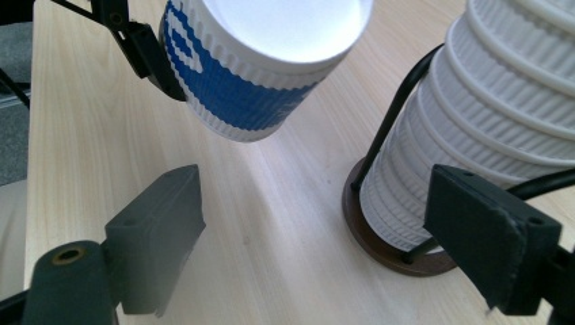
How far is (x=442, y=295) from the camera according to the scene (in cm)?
20.9

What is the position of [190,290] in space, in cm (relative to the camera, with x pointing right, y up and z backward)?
(-6.6, -8.9, -20.2)

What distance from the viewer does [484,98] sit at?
0.11 metres

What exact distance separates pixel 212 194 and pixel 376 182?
0.13m

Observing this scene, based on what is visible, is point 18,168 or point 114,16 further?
point 18,168

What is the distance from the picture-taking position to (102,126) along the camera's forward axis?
0.27 m

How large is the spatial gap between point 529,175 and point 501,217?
7.0 centimetres

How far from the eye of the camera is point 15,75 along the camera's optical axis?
126.0cm

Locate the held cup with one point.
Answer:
(265,61)

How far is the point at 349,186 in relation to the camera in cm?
23.9

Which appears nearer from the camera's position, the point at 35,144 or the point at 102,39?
the point at 35,144

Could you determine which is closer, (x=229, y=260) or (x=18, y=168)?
(x=229, y=260)

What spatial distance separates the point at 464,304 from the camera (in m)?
0.21

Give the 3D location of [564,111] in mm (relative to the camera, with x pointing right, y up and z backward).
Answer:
(89, 16, -94)

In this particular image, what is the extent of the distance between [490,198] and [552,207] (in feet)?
0.83

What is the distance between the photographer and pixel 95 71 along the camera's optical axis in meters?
0.31

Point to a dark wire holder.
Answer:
(389, 122)

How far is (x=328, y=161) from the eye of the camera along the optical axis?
0.864ft

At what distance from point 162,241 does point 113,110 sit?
0.867ft
